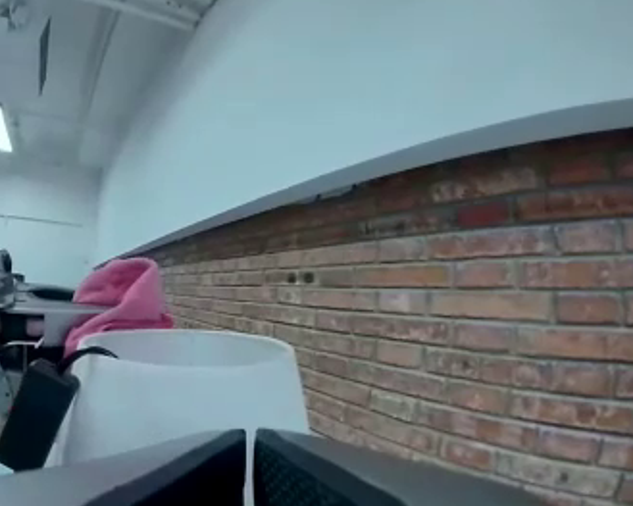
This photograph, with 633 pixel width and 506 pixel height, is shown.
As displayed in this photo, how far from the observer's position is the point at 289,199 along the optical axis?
819mm

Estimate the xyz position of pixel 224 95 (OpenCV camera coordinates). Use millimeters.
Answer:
(-341, -632, 1033)

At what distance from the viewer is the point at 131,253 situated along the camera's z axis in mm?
1867

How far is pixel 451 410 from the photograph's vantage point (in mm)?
520

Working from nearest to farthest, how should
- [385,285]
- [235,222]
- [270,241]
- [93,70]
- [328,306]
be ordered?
[385,285] < [328,306] < [270,241] < [235,222] < [93,70]

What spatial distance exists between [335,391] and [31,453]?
71.0 cm

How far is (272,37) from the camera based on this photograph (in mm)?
854

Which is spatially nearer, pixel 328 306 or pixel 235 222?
pixel 328 306

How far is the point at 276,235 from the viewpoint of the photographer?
37.04 inches

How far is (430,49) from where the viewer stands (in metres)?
0.498

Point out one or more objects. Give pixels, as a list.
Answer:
- lamp (181, 387)

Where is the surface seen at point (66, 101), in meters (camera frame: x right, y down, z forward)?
(-2.590, -1.752, 2.225)

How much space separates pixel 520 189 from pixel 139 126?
8.401 feet

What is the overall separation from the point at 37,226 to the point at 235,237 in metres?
3.976

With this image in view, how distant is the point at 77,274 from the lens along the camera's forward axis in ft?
10.664

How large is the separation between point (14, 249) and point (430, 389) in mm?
4791

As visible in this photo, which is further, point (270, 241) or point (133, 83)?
point (133, 83)

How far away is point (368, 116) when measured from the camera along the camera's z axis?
58.3 centimetres
